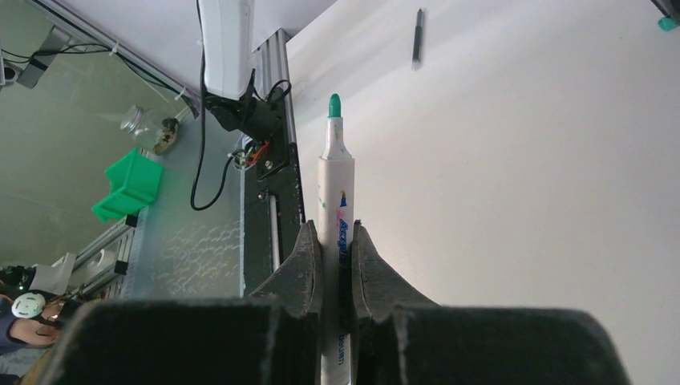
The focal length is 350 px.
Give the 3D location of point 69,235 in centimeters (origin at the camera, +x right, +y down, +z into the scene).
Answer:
(-134.6, 21.1, 168.2)

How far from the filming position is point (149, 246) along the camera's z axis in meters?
0.743

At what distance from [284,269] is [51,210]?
1960 millimetres

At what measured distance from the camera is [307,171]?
53.6cm

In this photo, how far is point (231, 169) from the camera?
0.668m

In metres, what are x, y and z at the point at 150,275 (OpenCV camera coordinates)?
(-0.389, 0.167, 0.693)

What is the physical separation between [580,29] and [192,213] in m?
0.678

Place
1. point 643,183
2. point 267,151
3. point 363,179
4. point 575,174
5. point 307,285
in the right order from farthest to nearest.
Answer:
point 267,151 → point 363,179 → point 575,174 → point 643,183 → point 307,285

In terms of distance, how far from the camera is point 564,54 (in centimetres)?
36.1

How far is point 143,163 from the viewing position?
823 millimetres

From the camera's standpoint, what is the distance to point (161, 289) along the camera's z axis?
2.112 ft

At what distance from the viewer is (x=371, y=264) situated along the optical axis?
0.099 metres

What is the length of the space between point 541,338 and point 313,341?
0.028 m

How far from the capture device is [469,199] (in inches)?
14.16

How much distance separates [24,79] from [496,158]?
39.27 inches

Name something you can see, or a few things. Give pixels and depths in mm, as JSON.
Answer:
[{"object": "thin black pen", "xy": [418, 38], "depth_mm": 501}]

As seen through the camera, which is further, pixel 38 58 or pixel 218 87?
pixel 38 58

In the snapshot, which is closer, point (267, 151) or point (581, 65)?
point (581, 65)
